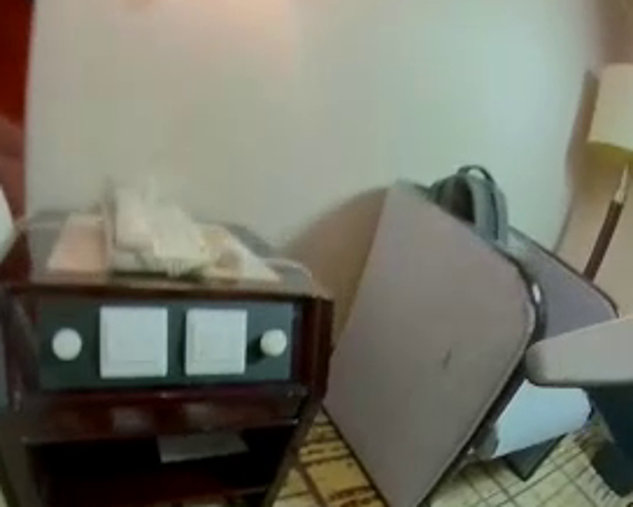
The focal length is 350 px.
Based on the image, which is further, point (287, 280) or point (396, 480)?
point (396, 480)

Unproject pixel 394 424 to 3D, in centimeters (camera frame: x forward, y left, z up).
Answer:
(82.1, -21.0, -40.8)

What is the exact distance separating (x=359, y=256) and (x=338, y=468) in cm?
66.8

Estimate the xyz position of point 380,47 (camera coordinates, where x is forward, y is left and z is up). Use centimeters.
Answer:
(100.6, -19.6, 57.9)

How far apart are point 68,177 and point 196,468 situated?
708 millimetres

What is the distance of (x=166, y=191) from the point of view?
0.823 metres

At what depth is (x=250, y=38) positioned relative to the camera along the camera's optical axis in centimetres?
82.0

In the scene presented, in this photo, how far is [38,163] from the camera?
0.645 meters

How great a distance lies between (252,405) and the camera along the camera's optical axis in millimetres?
501

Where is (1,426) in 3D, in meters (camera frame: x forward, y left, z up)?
(0.296, 0.399, -0.204)

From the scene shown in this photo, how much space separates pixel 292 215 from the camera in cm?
103.0

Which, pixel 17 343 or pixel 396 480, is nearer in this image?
pixel 17 343

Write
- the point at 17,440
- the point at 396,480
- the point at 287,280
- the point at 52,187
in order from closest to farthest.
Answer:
the point at 17,440, the point at 287,280, the point at 52,187, the point at 396,480

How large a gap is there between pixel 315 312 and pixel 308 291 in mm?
37

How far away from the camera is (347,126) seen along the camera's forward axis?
1.031 meters

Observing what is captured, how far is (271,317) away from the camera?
0.528 metres

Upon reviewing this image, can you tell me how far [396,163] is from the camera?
3.815 feet

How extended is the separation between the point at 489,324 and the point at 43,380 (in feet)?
2.474

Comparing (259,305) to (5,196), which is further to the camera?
(5,196)

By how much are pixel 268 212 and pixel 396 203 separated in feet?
1.104

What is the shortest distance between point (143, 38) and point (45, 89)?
9.31 inches

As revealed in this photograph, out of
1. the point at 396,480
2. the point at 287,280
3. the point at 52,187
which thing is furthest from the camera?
the point at 396,480

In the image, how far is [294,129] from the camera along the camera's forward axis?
95.2 cm
